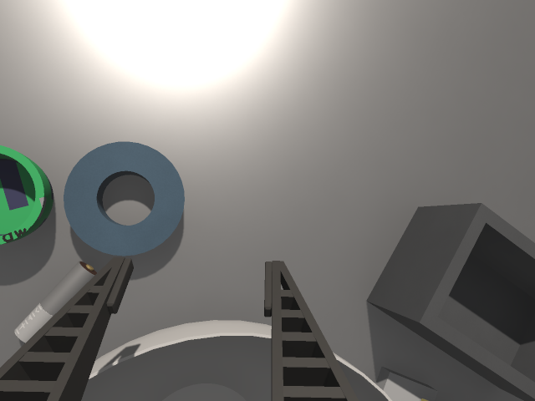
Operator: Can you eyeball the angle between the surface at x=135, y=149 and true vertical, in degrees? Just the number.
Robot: 90
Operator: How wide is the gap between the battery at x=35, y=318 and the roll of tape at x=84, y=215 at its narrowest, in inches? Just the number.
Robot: 0.4
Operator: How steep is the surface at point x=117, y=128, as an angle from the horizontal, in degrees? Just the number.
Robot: 0
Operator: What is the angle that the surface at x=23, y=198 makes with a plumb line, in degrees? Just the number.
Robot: 90
